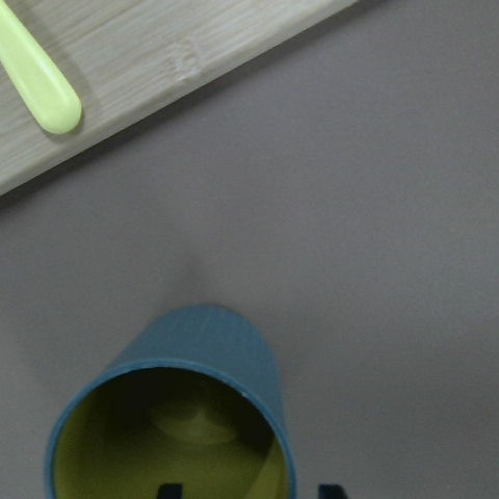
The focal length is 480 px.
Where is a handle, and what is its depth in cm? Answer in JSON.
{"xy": [45, 88], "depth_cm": 21.7}
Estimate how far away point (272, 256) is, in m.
0.24
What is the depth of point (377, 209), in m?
0.23
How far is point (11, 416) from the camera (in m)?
0.26
